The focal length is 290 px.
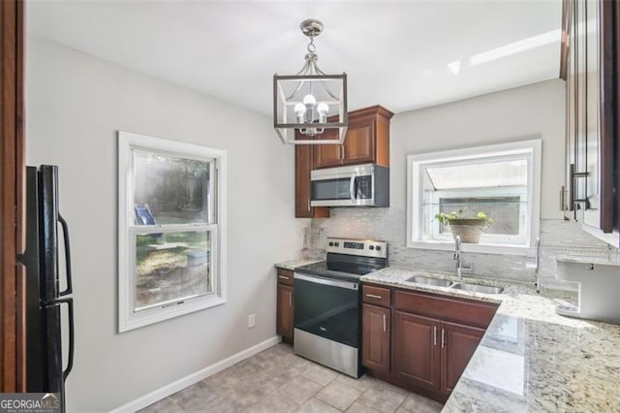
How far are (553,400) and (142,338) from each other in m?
2.45

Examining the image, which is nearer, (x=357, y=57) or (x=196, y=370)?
(x=357, y=57)

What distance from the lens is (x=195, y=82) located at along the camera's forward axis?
242 centimetres

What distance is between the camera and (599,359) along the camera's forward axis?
1171 mm

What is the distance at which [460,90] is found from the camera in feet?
8.26

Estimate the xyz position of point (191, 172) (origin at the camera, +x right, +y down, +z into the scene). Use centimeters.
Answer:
(-107, -31, 264)

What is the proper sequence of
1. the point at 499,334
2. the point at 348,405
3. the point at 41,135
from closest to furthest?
the point at 499,334, the point at 41,135, the point at 348,405

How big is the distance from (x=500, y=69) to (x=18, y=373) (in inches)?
111

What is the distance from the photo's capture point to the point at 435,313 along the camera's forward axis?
2.27m

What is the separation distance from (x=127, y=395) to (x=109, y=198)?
1430mm

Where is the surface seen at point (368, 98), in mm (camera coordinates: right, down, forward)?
(548, -1011, 2738)

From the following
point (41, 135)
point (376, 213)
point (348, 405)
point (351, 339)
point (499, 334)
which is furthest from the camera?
point (376, 213)

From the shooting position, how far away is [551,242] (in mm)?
2322

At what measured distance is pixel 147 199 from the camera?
2348 mm

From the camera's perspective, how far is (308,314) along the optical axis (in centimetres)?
296

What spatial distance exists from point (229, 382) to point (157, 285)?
1.05 m

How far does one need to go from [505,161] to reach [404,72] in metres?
1.27

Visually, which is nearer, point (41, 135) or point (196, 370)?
point (41, 135)

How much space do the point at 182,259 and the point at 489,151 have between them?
2.87 m

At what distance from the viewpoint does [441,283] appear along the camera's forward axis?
2.66 m

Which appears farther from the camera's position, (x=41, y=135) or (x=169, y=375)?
(x=169, y=375)

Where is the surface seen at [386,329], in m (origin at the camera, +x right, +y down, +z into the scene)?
(0.65, 1.05, 2.50)

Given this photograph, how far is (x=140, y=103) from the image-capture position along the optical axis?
7.32 feet
